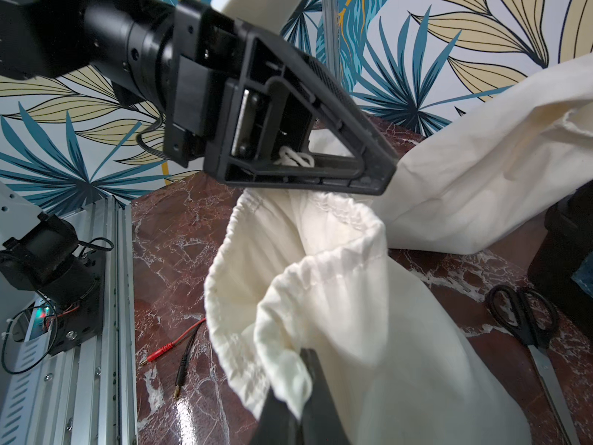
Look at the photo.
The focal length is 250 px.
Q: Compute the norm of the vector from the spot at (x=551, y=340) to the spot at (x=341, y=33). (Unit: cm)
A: About 78.7 cm apart.
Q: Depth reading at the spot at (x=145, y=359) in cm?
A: That's 35.2 cm.
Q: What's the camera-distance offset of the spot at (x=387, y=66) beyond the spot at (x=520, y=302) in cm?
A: Roughly 32.0 cm.
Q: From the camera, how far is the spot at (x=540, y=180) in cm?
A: Depth: 25.3 cm.
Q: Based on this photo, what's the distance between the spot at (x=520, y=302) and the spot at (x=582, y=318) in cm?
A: It's about 5.2 cm.
